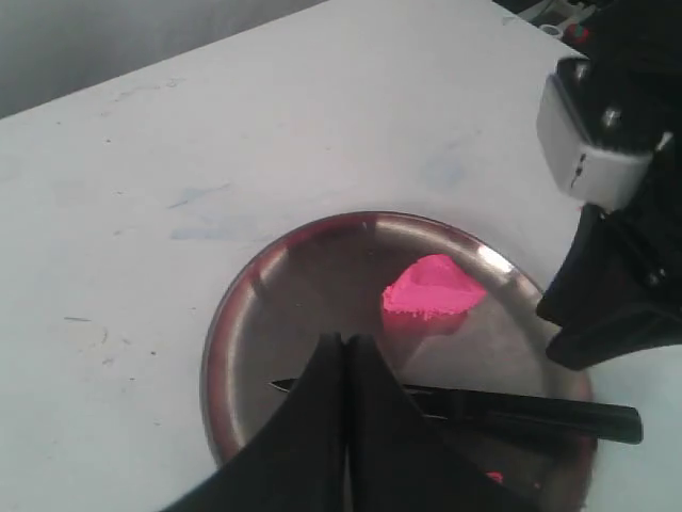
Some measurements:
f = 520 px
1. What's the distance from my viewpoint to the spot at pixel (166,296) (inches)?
14.6 in
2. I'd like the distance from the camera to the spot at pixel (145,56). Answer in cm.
57.6 cm
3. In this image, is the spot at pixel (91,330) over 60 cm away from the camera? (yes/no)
no
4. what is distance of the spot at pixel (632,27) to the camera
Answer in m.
2.460 m
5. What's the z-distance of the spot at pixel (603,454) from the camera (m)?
0.341 m
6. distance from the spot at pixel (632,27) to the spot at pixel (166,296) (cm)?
274.8 cm
